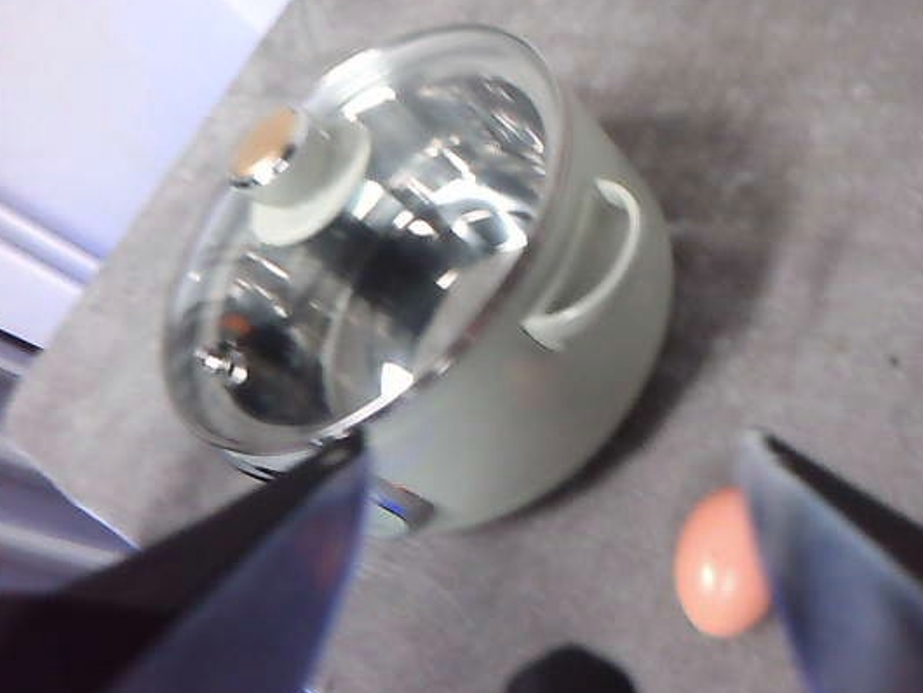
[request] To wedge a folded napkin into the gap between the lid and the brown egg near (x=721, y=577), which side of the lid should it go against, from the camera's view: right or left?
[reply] right
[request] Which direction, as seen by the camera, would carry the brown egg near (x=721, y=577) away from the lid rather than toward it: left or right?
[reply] right
